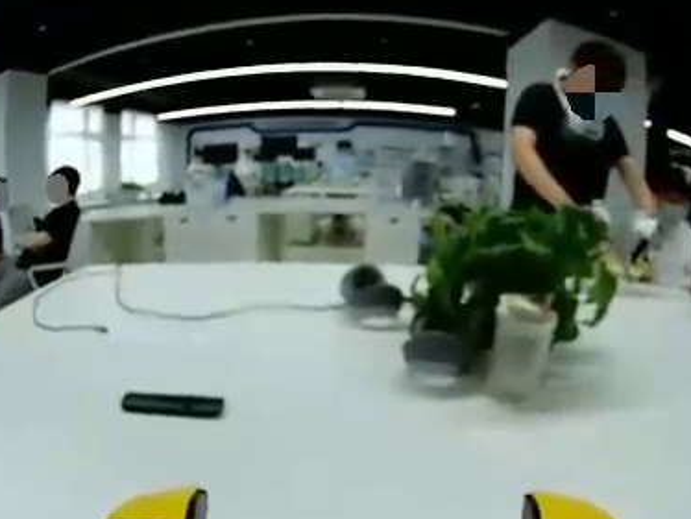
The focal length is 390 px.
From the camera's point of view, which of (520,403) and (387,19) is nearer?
(520,403)

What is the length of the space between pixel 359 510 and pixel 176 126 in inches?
207.95

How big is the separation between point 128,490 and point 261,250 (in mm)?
2503

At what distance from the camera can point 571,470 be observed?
0.34m

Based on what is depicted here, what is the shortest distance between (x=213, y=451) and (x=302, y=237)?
8.941 ft

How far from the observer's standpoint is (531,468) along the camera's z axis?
35.2 cm

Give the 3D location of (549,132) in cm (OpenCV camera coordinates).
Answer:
(71.3, -47.4, 120.5)

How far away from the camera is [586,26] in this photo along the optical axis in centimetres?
218.3

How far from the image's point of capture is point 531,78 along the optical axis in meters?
2.66

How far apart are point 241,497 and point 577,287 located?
544 mm

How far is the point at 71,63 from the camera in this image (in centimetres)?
299.0

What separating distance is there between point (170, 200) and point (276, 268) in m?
2.30

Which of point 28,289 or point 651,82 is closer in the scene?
point 28,289

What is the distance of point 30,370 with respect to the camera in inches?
19.81

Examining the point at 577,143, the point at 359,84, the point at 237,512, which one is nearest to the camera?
the point at 237,512

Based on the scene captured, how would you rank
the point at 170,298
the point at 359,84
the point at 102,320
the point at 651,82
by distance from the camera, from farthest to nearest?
the point at 359,84
the point at 651,82
the point at 170,298
the point at 102,320

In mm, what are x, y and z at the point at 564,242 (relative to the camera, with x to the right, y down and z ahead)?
(320, -32, 512)

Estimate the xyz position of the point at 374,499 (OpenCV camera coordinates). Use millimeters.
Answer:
(26, 229, 323)

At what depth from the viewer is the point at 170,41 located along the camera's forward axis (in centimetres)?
328.6

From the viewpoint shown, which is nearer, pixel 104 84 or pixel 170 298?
pixel 170 298

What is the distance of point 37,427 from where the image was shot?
0.36m

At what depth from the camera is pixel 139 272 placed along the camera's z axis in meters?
1.11

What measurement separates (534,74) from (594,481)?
10.180 feet
